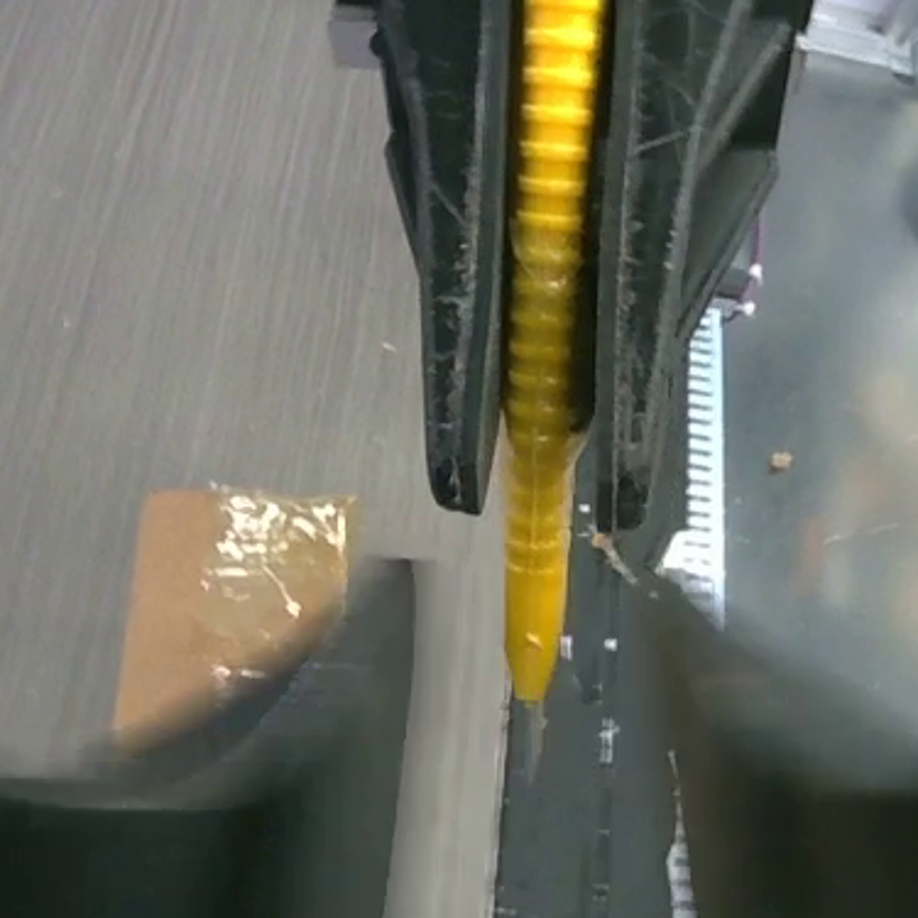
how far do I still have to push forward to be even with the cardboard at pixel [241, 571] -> Around 7.7cm forward.
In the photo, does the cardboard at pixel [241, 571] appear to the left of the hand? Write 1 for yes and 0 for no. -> 1
